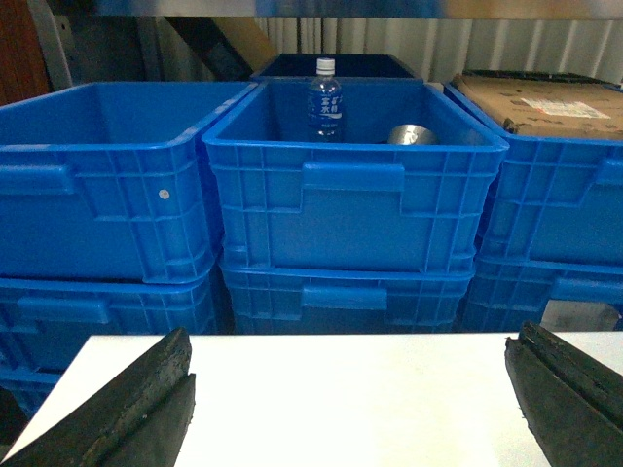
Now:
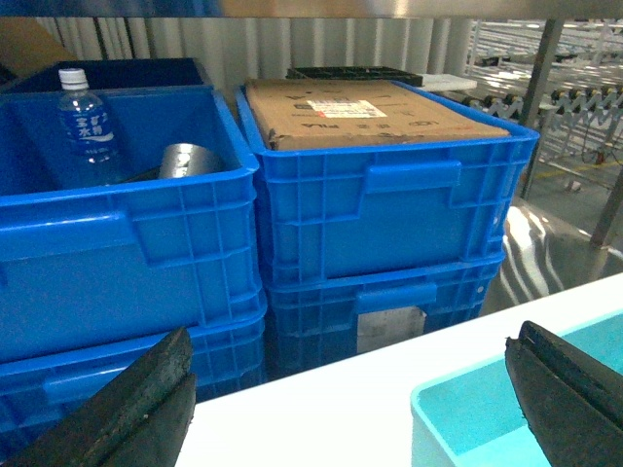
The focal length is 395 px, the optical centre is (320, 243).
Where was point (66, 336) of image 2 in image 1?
[324, 257]
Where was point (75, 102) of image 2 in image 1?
[322, 85]
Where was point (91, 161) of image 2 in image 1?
[321, 133]
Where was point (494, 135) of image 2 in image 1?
out of view
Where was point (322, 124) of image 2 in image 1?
[546, 119]
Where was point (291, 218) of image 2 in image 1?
[514, 197]
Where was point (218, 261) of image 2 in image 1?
[453, 220]
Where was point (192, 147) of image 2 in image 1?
[420, 128]
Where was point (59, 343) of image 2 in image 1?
[317, 262]
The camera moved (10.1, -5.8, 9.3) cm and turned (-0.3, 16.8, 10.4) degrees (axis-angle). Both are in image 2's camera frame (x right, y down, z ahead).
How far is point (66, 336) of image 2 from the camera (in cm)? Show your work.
Match in image 1: (324, 257)
Lens distortion: small
Corrected for the turn = (324, 257) rotated by (0.3, -16.8, -10.4) degrees = (208, 265)
Parallax in x = 208 - 66 = 142 px
Pixels from centre = 208 - 320 = -112 px
Depth = (focal length × move right - pixels from centre × move ahead) / parallax = (395 × 10.1 - (-112) × 9.3) / 142 = (3989.5 - (-1041.6)) / 142 = 5031.1 / 142 = 35.4 cm
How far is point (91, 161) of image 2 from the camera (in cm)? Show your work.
Match in image 1: (321, 133)
Lens distortion: small
Corrected for the turn = (321, 133) rotated by (0.3, -16.8, -10.4) degrees = (181, 138)
Parallax in x = 181 - 91 = 90 px
Pixels from centre = 181 - 320 = -139 px
Depth = (focal length × move right - pixels from centre × move ahead) / parallax = (395 × 10.1 - (-139) × 9.3) / 90 = (3989.5 - (-1292.7)) / 90 = 5282.2 / 90 = 58.7 cm
